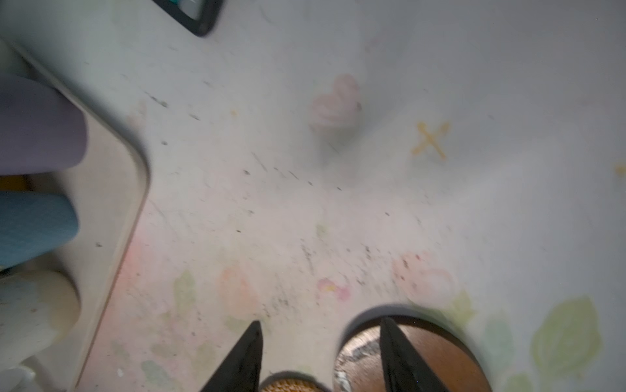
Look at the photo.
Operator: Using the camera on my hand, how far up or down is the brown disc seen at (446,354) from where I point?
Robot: 6.2 cm down.
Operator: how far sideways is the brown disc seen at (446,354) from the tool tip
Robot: 8.7 cm to the right.
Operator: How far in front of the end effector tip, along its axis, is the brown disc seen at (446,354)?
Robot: Roughly 2.7 cm.
